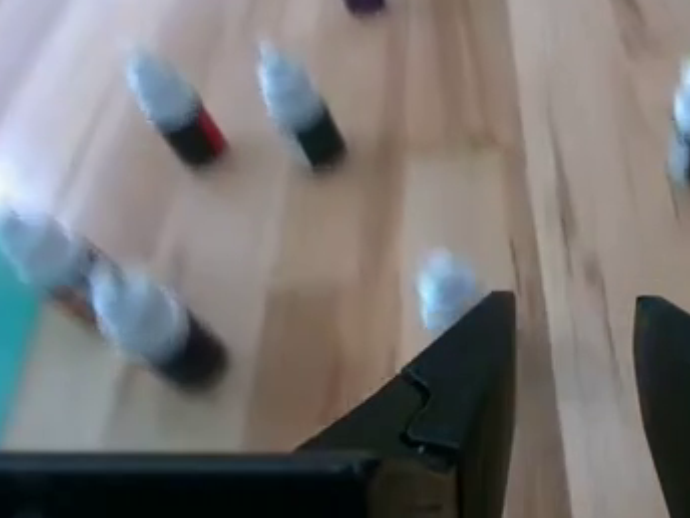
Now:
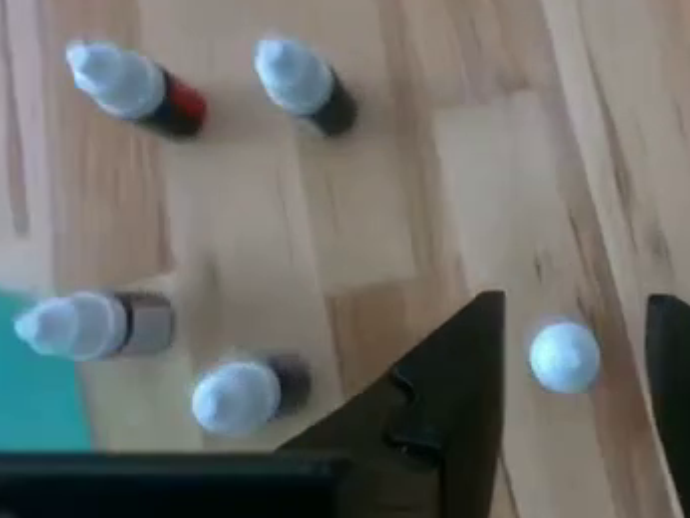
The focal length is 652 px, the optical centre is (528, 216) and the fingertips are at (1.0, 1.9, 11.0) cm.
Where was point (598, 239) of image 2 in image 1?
[534, 264]
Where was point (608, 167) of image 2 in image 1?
[555, 209]
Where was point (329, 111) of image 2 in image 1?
[317, 135]
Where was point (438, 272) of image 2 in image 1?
[378, 281]
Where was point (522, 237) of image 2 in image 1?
[462, 258]
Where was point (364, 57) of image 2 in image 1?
[363, 122]
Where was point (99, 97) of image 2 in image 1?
[139, 94]
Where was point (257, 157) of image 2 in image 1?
[252, 186]
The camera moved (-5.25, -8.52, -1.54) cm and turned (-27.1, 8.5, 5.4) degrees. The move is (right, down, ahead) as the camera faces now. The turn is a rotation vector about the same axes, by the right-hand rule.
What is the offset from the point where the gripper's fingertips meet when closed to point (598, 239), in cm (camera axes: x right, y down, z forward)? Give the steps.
In image 1: (534, 264)
Lens distortion: small
Corrected for the turn = (534, 264) rotated by (27.1, -8.5, -5.4) degrees = (421, -56)
Disparity in y = -56 - 239 = -295 px
Pixels from centre = -56 - 216 = -272 px
Depth = (focal length · move down - pixels from centre · move ahead) / disparity = (652 · (-8.52) - (-272) · (-1.54)) / (-295) = (-5555.04 - 418.88) / (-295) = -5973.92 / (-295) = 20.3 cm
Right of the camera = (x - centre x) · depth / focal length = (598 - 528) · 20.3 / 652 = 2.2 cm
Down from the camera = (y - centre y) · depth / focal length = (239 - 216) · 20.3 / 652 = 0.7 cm
Offset = (right, down, depth) - fingertips = (2.2, 0.7, 20.3) - (1.0, 1.9, 11.0) = (1.2, -1.2, 9.3) cm
Between the fingers? no
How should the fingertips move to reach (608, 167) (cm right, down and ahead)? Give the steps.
In image 1: (555, 209)
Lens distortion: small
Corrected for the turn = (555, 209) rotated by (27.1, -8.5, -5.4) degrees = (436, -126)
Disparity in y = -126 - 167 = -293 px
Pixels from centre = -126 - 216 = -342 px
Depth = (focal length · move down - pixels from centre · move ahead) / disparity = (652 · (-8.52) - (-342) · (-1.54)) / (-293) = (-5555.04 - 526.68) / (-293) = -6081.72 / (-293) = 20.8 cm
Right of the camera = (x - centre x) · depth / focal length = (608 - 528) · 20.8 / 652 = 2.6 cm
Down from the camera = (y - centre y) · depth / focal length = (167 - 216) · 20.8 / 652 = -1.6 cm
Offset = (right, down, depth) - fingertips = (2.6, -1.6, 20.8) - (1.0, 1.9, 11.0) = (1.6, -3.5, 9.8) cm
Between the fingers? no
